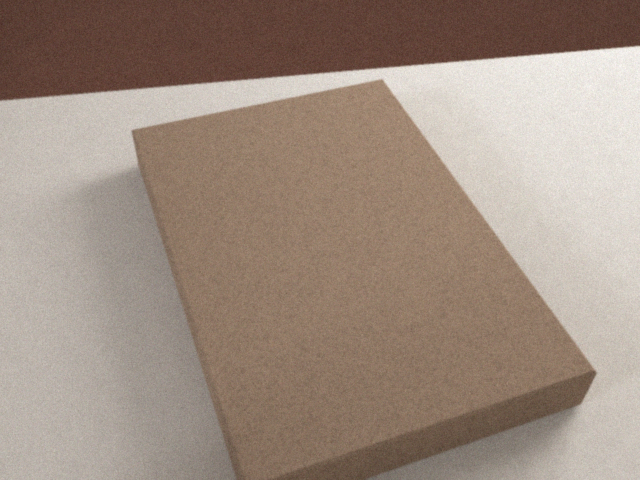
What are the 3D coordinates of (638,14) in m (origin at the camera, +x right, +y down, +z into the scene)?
(1.198, -0.848, 2.834)

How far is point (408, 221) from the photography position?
0.276 m

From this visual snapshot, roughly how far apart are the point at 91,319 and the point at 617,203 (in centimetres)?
21.4

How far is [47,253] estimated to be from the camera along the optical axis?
28.8 cm

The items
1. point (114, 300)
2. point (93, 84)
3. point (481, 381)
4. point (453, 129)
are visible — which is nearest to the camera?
point (481, 381)

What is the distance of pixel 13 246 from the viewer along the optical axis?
11.43 inches

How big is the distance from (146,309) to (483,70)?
0.694ft

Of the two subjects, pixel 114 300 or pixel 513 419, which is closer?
pixel 513 419

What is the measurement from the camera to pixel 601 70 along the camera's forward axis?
0.381 metres

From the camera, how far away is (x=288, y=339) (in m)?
0.238

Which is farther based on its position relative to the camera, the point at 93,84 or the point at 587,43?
the point at 587,43

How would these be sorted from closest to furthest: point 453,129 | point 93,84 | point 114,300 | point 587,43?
point 114,300
point 453,129
point 93,84
point 587,43

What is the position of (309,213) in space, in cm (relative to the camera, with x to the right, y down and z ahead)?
(-0.4, -1.0, 27.7)

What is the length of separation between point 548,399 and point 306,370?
2.98 inches

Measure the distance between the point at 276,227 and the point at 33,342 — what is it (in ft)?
0.305

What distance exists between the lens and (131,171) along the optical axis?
321mm

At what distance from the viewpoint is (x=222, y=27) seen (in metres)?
2.714

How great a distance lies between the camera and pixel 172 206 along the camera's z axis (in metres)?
0.279

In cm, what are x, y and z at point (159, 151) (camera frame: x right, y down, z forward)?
(-6.4, -3.5, 30.0)

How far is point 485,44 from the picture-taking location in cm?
267.1

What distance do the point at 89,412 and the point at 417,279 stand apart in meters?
0.116

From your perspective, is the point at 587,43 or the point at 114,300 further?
the point at 587,43

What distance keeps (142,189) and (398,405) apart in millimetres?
150
